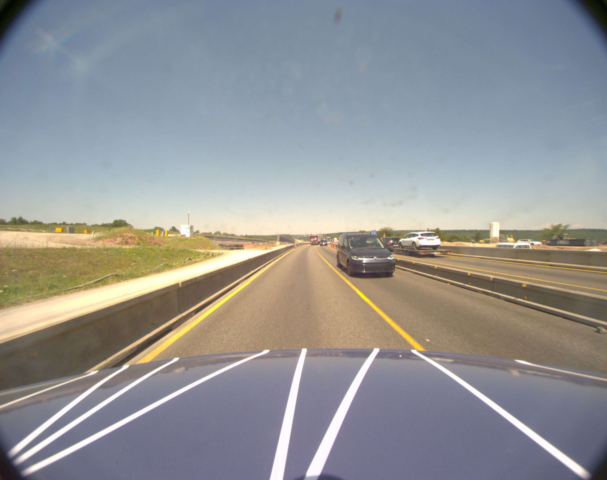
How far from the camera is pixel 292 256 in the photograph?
73.5 feet

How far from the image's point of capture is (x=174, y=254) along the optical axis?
23.6 meters

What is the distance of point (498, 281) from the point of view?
760cm

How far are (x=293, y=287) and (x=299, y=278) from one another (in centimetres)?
162

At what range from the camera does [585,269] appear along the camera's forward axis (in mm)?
8849

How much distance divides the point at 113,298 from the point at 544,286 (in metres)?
13.9

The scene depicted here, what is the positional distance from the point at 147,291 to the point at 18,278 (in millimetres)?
7662

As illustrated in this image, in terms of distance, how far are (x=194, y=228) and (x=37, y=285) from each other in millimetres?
60194

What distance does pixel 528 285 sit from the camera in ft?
22.9

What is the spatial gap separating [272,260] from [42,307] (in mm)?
11236

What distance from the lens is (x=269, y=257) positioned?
50.6 ft

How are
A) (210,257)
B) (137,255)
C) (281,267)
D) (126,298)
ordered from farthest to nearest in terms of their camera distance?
(210,257)
(137,255)
(281,267)
(126,298)

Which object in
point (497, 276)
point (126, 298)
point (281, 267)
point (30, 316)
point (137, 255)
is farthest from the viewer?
point (137, 255)

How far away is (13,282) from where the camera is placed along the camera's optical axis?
9241 mm

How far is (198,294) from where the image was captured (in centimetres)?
500

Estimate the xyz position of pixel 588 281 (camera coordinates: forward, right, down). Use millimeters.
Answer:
(7242, 9648, 1315)

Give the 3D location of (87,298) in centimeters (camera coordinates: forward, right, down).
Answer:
(708, -721, 187)

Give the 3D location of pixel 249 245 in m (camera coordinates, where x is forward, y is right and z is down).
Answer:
(66.83, -17.39, 1.07)

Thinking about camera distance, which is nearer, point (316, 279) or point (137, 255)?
point (316, 279)

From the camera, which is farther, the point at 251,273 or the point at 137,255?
the point at 137,255

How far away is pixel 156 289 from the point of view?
26.9 feet

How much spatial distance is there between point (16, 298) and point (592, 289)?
63.9 ft

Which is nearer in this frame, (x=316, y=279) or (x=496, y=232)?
(x=316, y=279)
